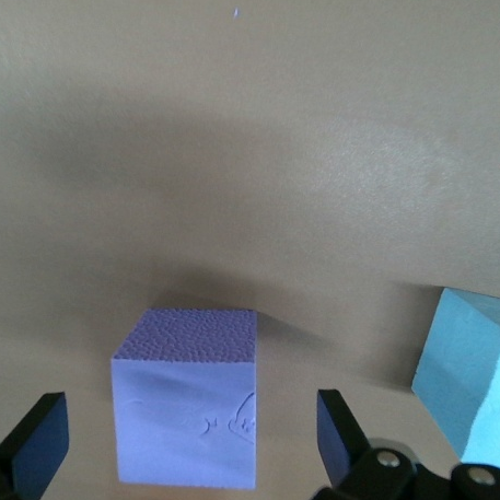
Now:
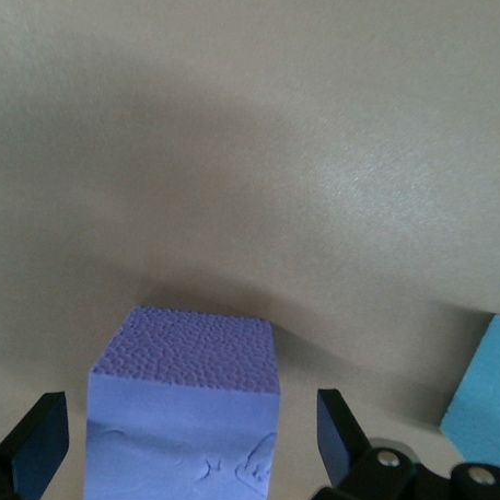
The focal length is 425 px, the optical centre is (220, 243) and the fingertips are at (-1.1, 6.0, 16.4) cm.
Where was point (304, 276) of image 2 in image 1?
[286, 266]
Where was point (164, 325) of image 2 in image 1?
[169, 321]
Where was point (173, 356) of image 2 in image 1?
[175, 342]
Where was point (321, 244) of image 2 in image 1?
[296, 241]
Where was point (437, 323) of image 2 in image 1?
[395, 299]
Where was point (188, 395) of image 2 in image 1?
[185, 369]
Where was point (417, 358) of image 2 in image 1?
[383, 330]
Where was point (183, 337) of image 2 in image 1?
[183, 328]
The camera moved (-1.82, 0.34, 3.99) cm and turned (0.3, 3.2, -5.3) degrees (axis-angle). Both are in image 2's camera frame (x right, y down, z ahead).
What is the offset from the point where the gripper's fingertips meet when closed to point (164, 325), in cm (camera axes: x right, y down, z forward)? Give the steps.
Same point in image 1: (169, 321)
Lens distortion: small
Corrected for the turn = (169, 321) rotated by (-0.3, -3.2, 5.3) degrees = (138, 318)
Shift in x = 138 − 164 = -26 px
Pixels from centre = 138 − 220 = -82 px
Depth = (focal length × move right − pixels from centre × move ahead) ÷ shift = (425 × (-1.82) − (-82) × 3.99) ÷ (-26) = (-773.5 − (-327.18)) ÷ (-26) = -446.32 ÷ (-26) = 17.2 cm
Right of the camera = (x − centre x) × depth ÷ focal length = (164 − 220) × 17.2 ÷ 425 = -2.3 cm
Down from the camera = (y − centre y) × depth ÷ focal length = (325 − 243) × 17.2 ÷ 425 = 3.3 cm
From the fingertips = (right, down, depth) − fingertips = (-2.3, 3.3, 17.2) − (-1.1, 6.0, 16.4) = (-1.2, -2.7, 0.8) cm
Between the fingers? no
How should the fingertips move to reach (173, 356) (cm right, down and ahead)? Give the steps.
Same point in image 1: (175, 342)
Lens distortion: small
Corrected for the turn = (175, 342) rotated by (-0.3, -3.2, 5.3) degrees = (142, 339)
Shift in x = 142 − 173 = -31 px
Pixels from centre = 142 − 220 = -78 px
Depth = (focal length × move right − pixels from centre × move ahead) ÷ shift = (425 × (-1.82) − (-78) × 3.99) ÷ (-31) = (-773.5 − (-311.22)) ÷ (-31) = -462.28 ÷ (-31) = 14.9 cm
Right of the camera = (x − centre x) × depth ÷ focal length = (173 − 220) × 14.9 ÷ 425 = -1.6 cm
Down from the camera = (y − centre y) × depth ÷ focal length = (356 − 243) × 14.9 ÷ 425 = 4.0 cm
From the fingertips = (right, down, depth) − fingertips = (-1.6, 4.0, 14.9) − (-1.1, 6.0, 16.4) = (-0.5, -2.0, -1.5) cm
Between the fingers? no
